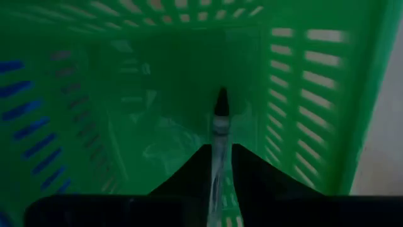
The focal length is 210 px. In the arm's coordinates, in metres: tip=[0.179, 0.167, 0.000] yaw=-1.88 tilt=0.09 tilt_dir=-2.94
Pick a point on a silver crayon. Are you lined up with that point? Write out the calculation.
Silver crayon: at (219, 136)
Where the gripper would land: (222, 148)
Gap right in the image ≈ -0.002 m
Gap up in the image ≈ 0.008 m
Image right, in the arm's axes = (cos(yaw), sin(yaw)) = (cos(-1.88), sin(-1.88)) = (-0.304, -0.953)
Image up, in the arm's axes = (-sin(yaw), cos(yaw)) = (0.953, -0.304)
Move = gap right × image right + gap up × image up = -0.002 × (-0.304, -0.953) + 0.008 × (0.953, -0.304) = (0.008, -0.001) m
Goal = tip + move = (0.179, 0.167) + (0.008, -0.001) = (0.187, 0.166) m
Length of the move = √(0.008² + (-0.001)²) = 0.008 m
Lined up (within 0.02 m)? 0.008 < 0.02, so yes
